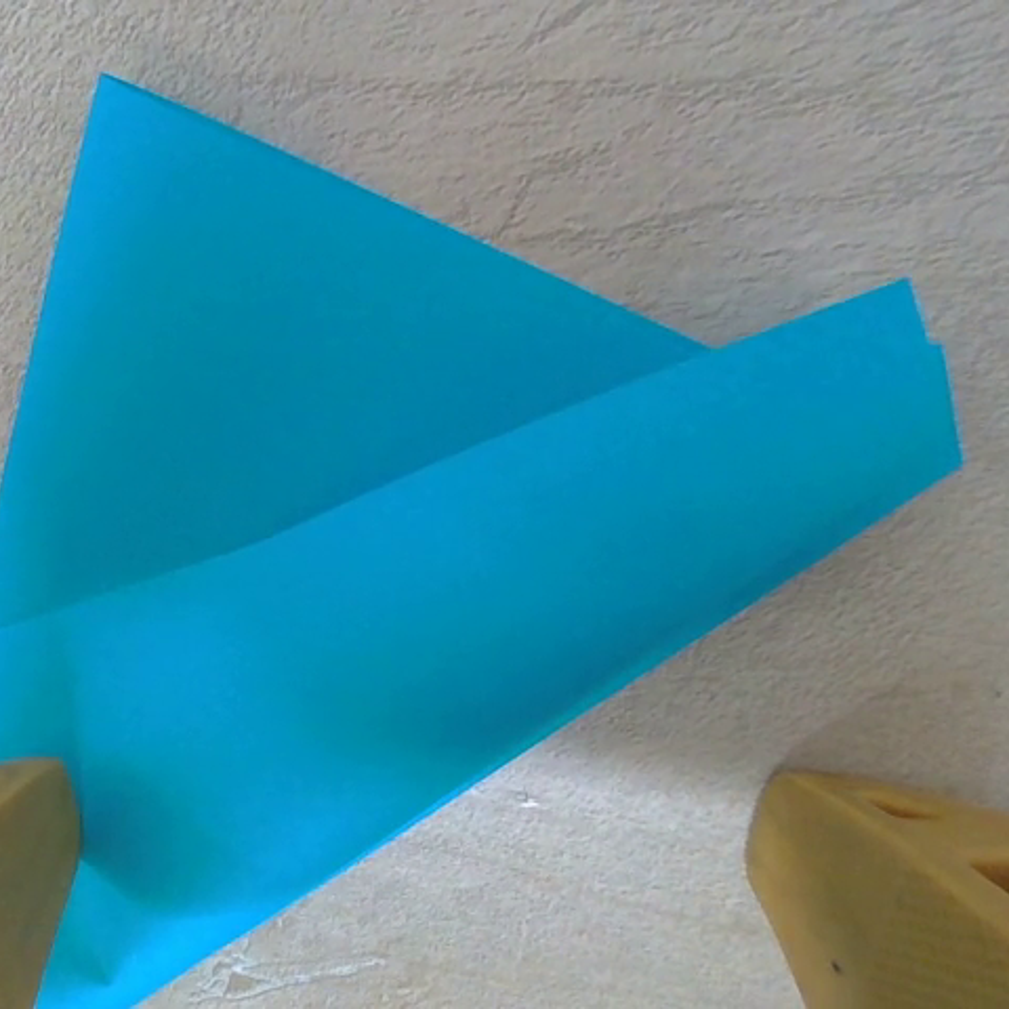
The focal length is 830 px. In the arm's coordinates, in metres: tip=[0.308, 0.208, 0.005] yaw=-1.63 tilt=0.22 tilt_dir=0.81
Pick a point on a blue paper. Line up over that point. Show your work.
Blue paper: pixel (362, 499)
Spot straight below the gripper: (425, 798)
Error right in the image ≈ -0.006 m
Error up in the image ≈ 0.036 m
Image right, in the arm's axes = (cos(yaw), sin(yaw)) = (cos(-1.63), sin(-1.63)) = (-0.059, -0.998)
Image up, in the arm's axes = (-sin(yaw), cos(yaw)) = (0.998, -0.059)
Move = error right * image right + error up * image up = -0.006 * (-0.059, -0.998) + 0.036 * (0.998, -0.059) = (0.036, 0.004) m
Target = tip + move = (0.308, 0.208) + (0.036, 0.004) = (0.344, 0.212) m
Distance to move = sqrt(0.036^2 + 0.004^2) = 0.036 m
Lined up before the move (within 0.02 m)? 0.036 >= 0.02, so no
